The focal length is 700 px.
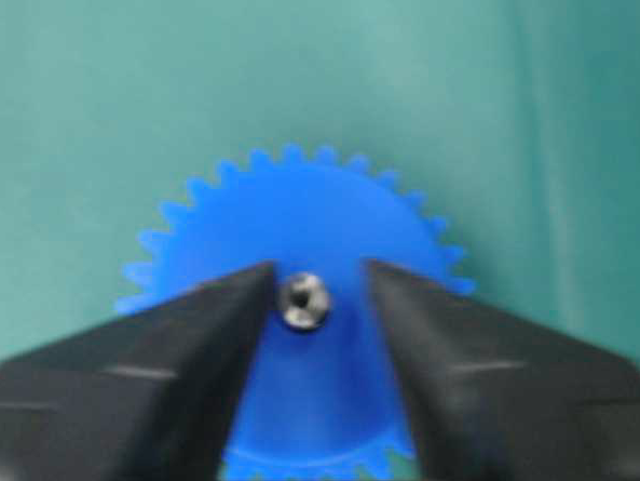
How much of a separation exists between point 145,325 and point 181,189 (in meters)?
0.105

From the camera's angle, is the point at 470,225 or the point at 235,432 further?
the point at 470,225

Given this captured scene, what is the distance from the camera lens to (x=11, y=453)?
0.252ft

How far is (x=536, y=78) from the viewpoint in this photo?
22.1cm

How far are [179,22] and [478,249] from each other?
11.4 cm

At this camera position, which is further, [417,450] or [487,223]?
[487,223]

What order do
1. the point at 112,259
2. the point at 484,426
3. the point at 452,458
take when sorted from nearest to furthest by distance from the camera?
1. the point at 484,426
2. the point at 452,458
3. the point at 112,259

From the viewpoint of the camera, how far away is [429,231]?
17.2cm

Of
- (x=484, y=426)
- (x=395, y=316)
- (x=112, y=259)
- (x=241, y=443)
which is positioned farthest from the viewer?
(x=112, y=259)

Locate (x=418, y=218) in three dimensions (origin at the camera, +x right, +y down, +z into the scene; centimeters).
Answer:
(2.4, -0.5, 17.2)

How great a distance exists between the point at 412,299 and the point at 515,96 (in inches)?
4.65

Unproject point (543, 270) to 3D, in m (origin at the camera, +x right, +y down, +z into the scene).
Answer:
(0.067, 0.009, 0.209)

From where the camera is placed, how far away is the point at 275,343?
0.163 meters

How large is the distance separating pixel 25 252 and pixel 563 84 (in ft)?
0.559

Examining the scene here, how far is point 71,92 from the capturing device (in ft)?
0.690

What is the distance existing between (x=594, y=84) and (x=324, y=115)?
0.086 m

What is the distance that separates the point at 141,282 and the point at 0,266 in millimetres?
55

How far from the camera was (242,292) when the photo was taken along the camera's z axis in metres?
0.133

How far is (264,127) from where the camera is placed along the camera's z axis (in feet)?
0.696

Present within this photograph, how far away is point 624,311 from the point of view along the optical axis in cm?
20.8

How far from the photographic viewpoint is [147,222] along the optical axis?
0.671ft

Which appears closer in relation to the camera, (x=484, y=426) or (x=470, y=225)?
(x=484, y=426)

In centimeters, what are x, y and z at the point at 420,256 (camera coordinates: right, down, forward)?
(2.4, 0.4, 17.0)
